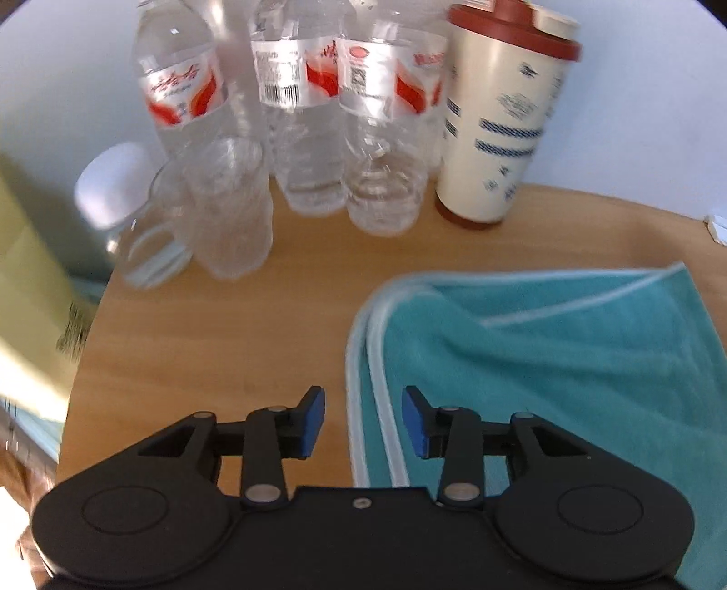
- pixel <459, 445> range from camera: 7.5 cm.
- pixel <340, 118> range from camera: 20.2 cm.
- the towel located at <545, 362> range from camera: 21.5 cm.
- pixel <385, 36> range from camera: 14.4 cm.
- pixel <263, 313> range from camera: 24.4 cm.
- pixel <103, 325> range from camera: 23.1 cm.
